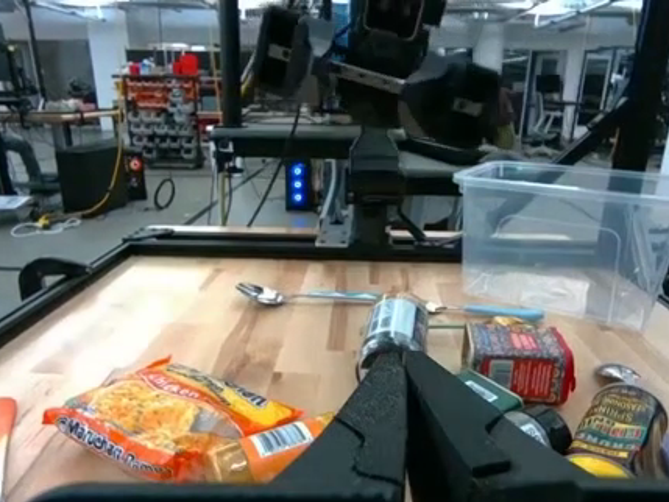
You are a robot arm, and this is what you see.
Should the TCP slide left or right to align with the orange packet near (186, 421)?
Left
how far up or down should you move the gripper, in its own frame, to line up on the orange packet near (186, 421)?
Down: 13.9 cm
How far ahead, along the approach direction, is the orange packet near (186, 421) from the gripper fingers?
18.0 cm
